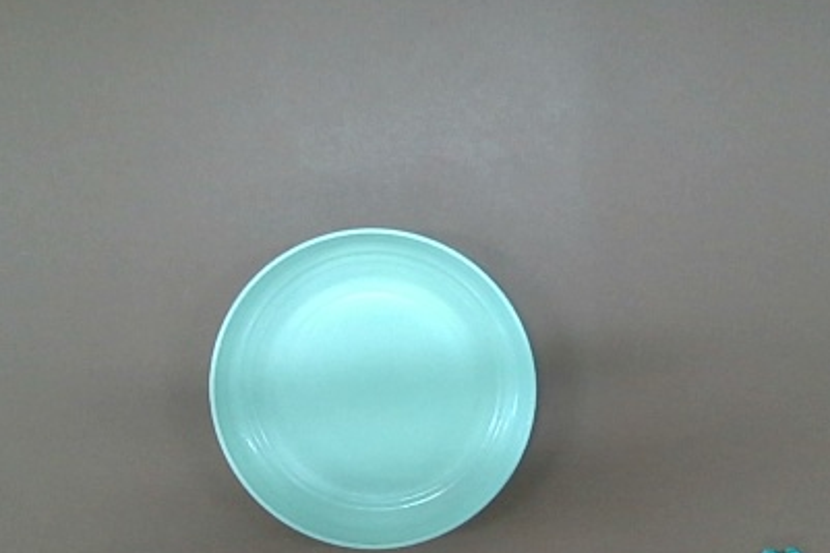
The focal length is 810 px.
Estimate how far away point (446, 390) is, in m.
0.508
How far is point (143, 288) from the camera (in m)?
0.507
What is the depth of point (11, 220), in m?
0.502
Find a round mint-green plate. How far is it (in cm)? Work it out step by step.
Pixel: (375, 386)
Opposite edges: (210, 388), (535, 388)
Size in pixels = 535 − 210 = 325 px
Physical size ≈ 19.8 cm
Depth = focal length × physical size / size in pixels = 810 × 19.8 / 325 = 49.3 cm
